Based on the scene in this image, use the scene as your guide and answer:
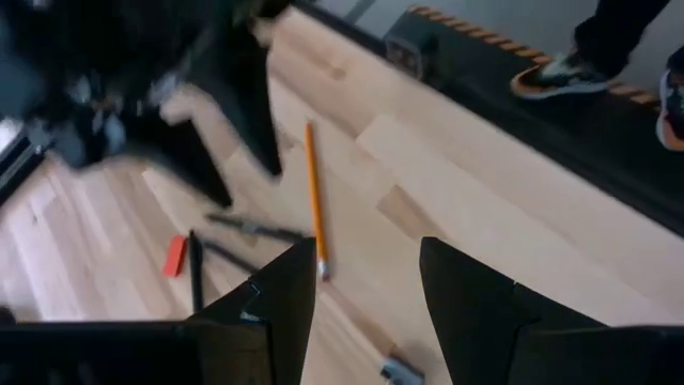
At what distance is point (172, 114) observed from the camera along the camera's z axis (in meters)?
0.493

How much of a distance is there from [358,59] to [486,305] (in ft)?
1.286

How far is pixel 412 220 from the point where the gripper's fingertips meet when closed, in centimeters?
22.9

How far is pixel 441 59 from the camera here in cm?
33.4

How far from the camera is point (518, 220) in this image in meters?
0.300

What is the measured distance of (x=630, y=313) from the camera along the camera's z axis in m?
0.255

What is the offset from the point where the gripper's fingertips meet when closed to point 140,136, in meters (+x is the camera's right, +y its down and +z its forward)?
(-0.128, -0.053, 0.090)

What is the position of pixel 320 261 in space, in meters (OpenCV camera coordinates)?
(-0.024, 0.066, 0.349)

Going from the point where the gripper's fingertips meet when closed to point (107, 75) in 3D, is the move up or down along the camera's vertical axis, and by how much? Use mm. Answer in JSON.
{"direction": "up", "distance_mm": 77}

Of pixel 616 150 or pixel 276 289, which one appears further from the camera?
pixel 616 150

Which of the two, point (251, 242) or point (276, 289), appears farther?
point (251, 242)

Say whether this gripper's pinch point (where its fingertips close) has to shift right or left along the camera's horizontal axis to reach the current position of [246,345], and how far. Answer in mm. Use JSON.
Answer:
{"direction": "left", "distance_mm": 24}

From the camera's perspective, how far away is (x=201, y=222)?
1.370 ft

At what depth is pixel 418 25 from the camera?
1.092 feet

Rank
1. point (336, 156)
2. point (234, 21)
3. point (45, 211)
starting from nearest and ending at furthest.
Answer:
point (234, 21) < point (336, 156) < point (45, 211)

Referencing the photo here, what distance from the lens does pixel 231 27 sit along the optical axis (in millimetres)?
184

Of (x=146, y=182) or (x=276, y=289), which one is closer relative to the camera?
(x=276, y=289)

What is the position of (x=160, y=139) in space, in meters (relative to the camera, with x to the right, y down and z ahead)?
(-0.110, -0.034, 0.206)

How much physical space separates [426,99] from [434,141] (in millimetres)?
50

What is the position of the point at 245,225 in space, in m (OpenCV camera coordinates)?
(-0.112, 0.033, 0.391)

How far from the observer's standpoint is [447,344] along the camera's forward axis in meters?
0.086

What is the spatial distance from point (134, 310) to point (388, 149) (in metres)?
0.355

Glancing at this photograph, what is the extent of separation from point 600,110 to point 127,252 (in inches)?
21.57

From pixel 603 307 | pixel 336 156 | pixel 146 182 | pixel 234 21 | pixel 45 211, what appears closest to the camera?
pixel 234 21

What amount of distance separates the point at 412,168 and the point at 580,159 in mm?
146

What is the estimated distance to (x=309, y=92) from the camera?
0.423 metres

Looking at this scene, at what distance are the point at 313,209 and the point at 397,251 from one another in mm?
99
